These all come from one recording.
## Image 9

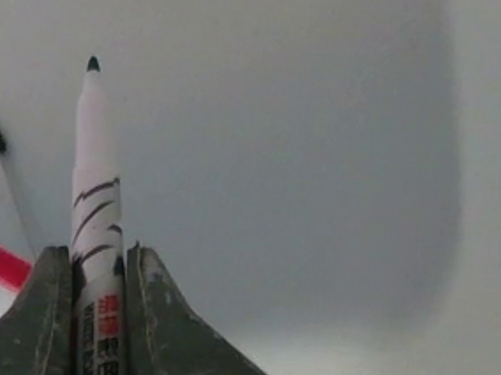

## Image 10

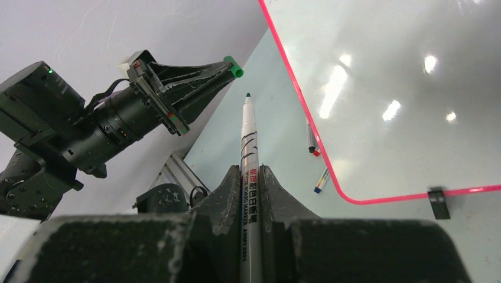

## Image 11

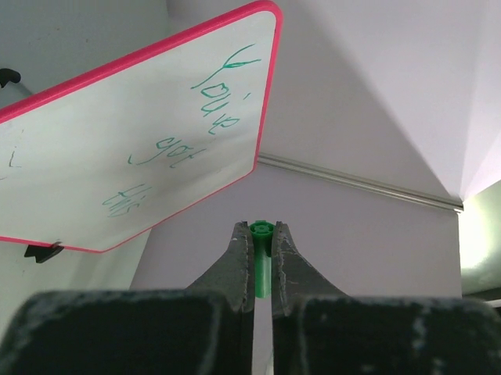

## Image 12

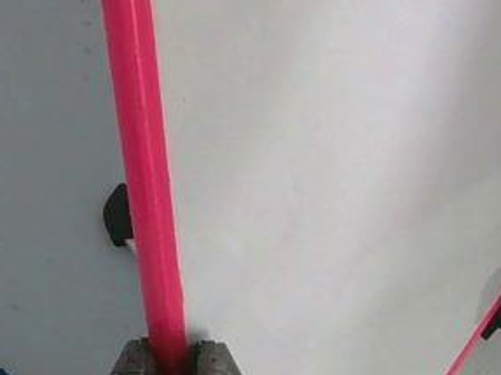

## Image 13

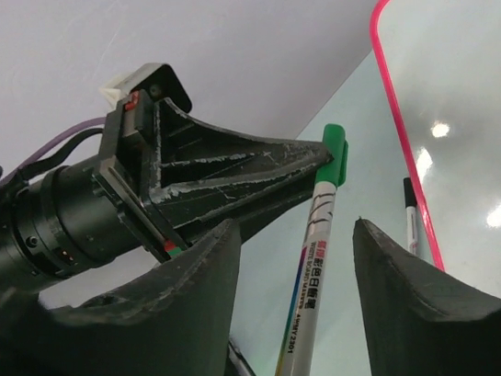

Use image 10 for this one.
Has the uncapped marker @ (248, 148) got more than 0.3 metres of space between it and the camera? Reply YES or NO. NO
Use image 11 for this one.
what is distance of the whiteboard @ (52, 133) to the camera It's 0.233 metres away.
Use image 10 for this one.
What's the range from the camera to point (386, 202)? That's 0.309 metres.
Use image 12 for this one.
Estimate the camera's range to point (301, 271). Approximately 0.177 metres.
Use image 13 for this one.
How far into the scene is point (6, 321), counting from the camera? Looks like 0.038 metres.
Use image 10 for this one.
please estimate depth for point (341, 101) 0.276 metres or so.
